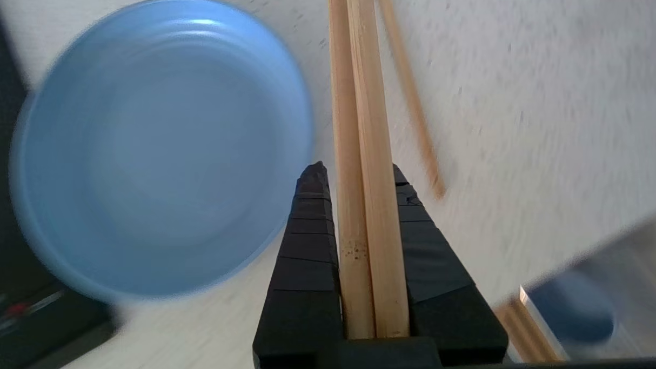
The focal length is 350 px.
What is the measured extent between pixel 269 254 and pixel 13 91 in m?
0.239

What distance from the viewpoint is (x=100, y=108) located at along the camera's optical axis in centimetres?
24.6

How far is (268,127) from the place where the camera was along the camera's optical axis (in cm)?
24.1

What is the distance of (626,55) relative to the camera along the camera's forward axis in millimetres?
233

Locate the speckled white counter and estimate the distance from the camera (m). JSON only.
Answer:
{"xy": [518, 126], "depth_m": 0.234}

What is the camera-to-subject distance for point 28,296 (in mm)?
233

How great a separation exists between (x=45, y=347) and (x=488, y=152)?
1.050 feet

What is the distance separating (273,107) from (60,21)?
196 millimetres

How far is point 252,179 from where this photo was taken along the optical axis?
0.771 feet

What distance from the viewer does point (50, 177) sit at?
230 mm

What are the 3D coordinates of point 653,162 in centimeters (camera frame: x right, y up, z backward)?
(20.1, 1.4, -21.9)

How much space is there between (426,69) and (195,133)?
0.551 ft

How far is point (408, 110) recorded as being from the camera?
9.60 inches

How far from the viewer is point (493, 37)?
0.813 ft

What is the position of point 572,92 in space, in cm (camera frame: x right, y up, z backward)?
(16.2, 6.1, -23.3)
